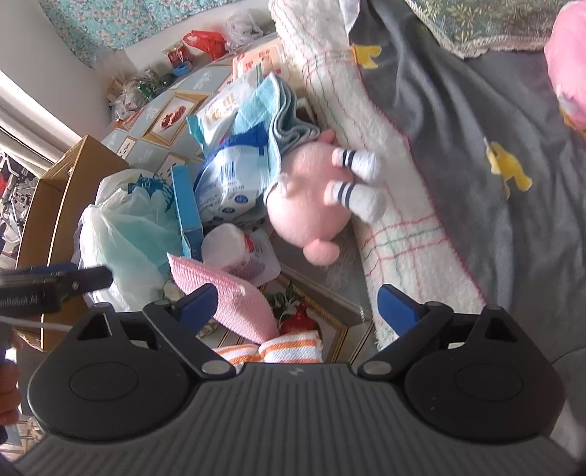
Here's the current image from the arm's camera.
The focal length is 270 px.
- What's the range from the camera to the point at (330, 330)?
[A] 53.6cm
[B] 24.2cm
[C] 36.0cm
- [B]
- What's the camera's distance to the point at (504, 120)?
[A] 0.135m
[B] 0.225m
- [B]
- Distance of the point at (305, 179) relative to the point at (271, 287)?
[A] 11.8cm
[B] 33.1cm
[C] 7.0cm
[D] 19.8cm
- [A]
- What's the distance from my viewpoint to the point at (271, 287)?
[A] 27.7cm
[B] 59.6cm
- [A]
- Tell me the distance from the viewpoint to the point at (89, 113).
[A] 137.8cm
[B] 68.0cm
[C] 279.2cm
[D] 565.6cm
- [A]
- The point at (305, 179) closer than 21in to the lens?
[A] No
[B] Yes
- [B]
